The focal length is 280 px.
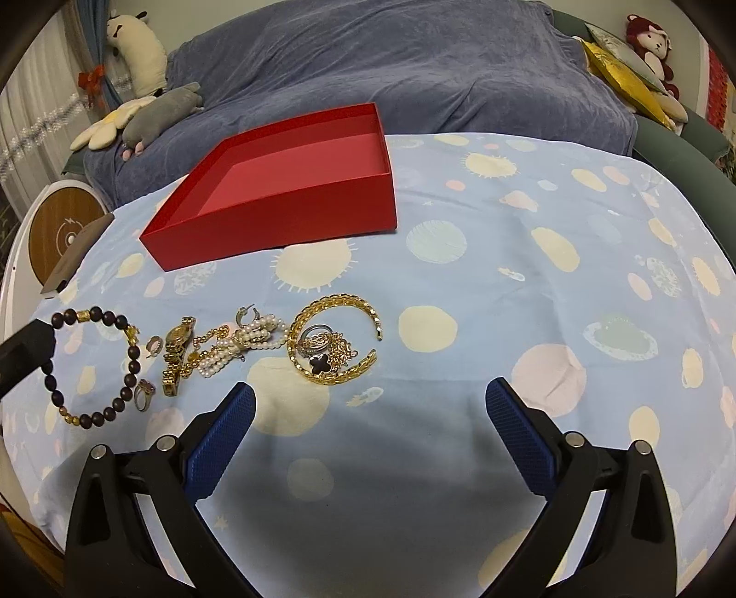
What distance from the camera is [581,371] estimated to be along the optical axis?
0.423 feet

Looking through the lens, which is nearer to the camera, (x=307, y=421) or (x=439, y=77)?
(x=307, y=421)

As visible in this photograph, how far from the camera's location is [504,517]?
0.302 feet

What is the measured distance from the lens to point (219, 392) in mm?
152

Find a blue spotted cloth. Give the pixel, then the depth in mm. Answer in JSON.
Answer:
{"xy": [528, 257], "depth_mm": 187}

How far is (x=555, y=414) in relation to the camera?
0.118m

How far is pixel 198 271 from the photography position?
22.7cm

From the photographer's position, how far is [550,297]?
16.4 cm

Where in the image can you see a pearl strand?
(243,343)

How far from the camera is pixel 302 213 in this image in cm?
20.0

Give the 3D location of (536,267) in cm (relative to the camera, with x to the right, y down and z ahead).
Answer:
(12.3, -2.3, 18.0)

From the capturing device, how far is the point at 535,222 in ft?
0.688

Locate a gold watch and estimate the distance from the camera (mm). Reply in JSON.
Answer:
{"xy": [177, 352], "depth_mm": 168}

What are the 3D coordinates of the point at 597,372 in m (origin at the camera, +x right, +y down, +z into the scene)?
(0.139, 0.045, 0.126)

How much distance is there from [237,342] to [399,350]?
3.87 inches

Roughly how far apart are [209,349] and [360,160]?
0.854ft

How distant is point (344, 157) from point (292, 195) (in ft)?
0.547

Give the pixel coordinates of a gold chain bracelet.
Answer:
(333, 340)

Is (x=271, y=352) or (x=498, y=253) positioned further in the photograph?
(x=498, y=253)

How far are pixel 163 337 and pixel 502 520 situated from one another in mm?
257
